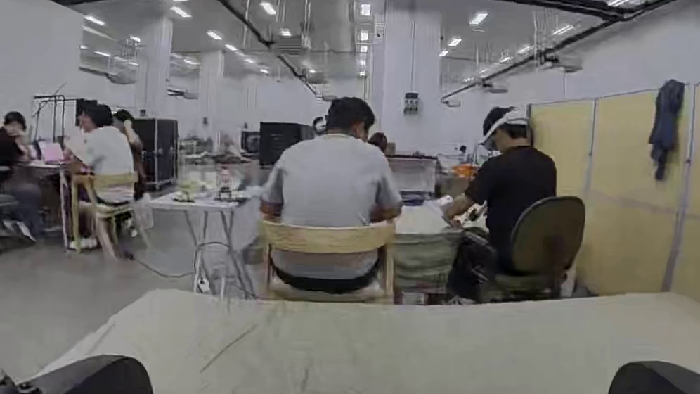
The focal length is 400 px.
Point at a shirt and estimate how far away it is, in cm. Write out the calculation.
Location: (516, 179)
Edges: (486, 224), (539, 151)
Apparent span = sqrt((539 - 486)**2 + (224 - 151)**2) = 90 px
Actual span ~ 44.8 cm
Distance = focal length * actual span / apparent span = 400 * 44.8 / 90 = 199.1 cm
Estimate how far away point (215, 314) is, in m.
1.10
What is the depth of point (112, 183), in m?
2.77
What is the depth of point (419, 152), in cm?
686.4
